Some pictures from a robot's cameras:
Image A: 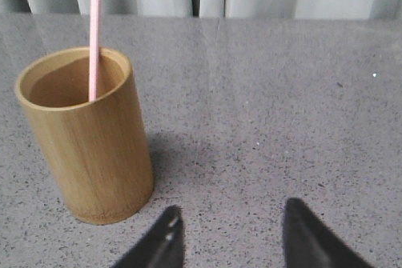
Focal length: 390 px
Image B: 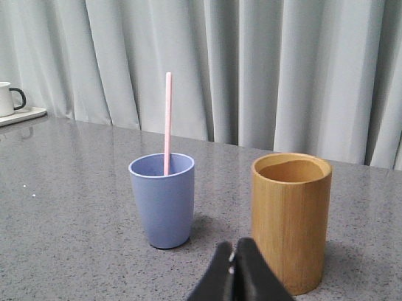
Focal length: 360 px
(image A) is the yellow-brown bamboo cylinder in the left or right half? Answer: left
